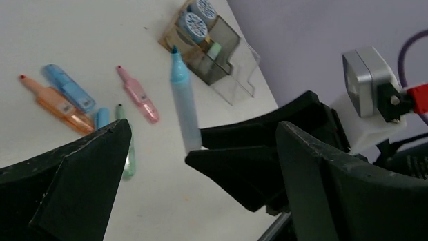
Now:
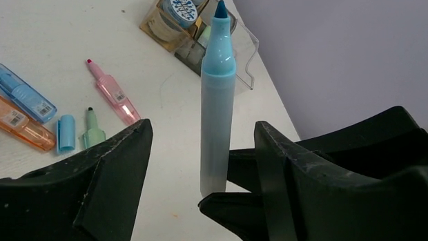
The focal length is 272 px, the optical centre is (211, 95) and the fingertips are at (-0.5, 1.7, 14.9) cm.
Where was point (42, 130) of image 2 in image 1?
[85, 118]
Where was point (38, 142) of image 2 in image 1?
[81, 127]
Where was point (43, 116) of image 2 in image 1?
[86, 107]
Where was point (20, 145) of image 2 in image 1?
[68, 128]
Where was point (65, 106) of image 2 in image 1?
[101, 101]
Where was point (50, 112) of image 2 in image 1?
[90, 104]
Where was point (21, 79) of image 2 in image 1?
[69, 78]
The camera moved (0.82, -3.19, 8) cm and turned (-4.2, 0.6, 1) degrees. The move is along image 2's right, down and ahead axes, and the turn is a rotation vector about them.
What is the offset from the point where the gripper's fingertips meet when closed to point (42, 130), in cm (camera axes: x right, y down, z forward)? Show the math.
Match in image 1: (85, 118)
Lens distortion: small
Corrected for the turn = (85, 118) rotated by (4.2, -0.6, -1) degrees = (82, 100)
Disparity in x = 82 - 42 = 40 px
Pixels from centre = 82 - 211 = -129 px
Depth = (focal length · move right - pixels from centre · move ahead) / disparity = (272 · 0.82 - (-129) · 8) / 40 = (223.04 - (-1032)) / 40 = 1255.04 / 40 = 31.4 cm
Right of the camera ≈ -19.8 cm
Down from the camera ≈ 4.0 cm
Offset = (right, down, depth) - fingertips = (-19.8, 4.0, 31.4) - (-0.5, 1.7, 14.9) = (-19.3, 2.3, 16.5) cm
Between the fingers? no
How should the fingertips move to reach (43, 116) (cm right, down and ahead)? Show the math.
Match in image 1: (86, 107)
Lens distortion: small
Corrected for the turn = (86, 107) rotated by (4.2, -0.6, -1) degrees = (83, 89)
Disparity in x = 83 - 43 = 40 px
Pixels from centre = 83 - 211 = -128 px
Depth = (focal length · move right - pixels from centre · move ahead) / disparity = (272 · 0.82 - (-128) · 8) / 40 = (223.04 - (-1024)) / 40 = 1247.04 / 40 = 31.2 cm
Right of the camera ≈ -19.5 cm
Down from the camera ≈ 2.4 cm
Offset = (right, down, depth) - fingertips = (-19.5, 2.4, 31.2) - (-0.5, 1.7, 14.9) = (-19.0, 0.7, 16.3) cm
Between the fingers? no
